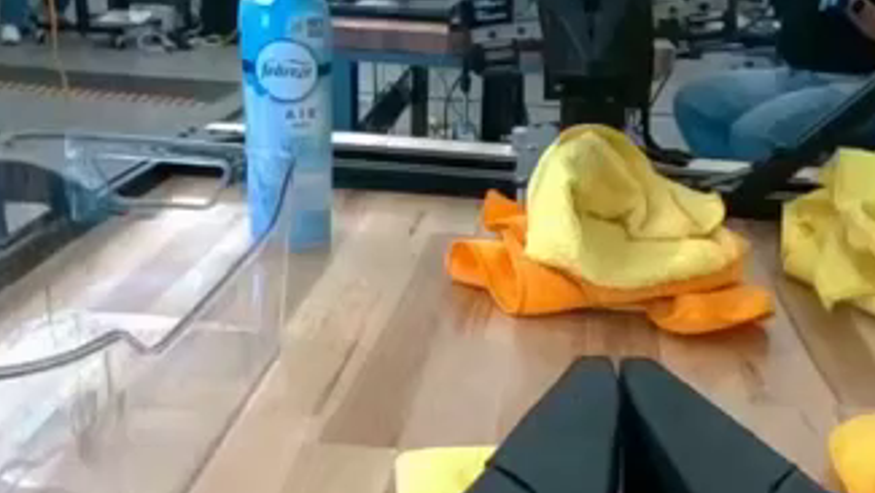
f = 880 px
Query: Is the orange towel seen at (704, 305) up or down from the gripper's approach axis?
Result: Down
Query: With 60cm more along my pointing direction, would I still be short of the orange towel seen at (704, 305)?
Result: No
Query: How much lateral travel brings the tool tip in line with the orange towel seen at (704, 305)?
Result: 8.8cm to the right
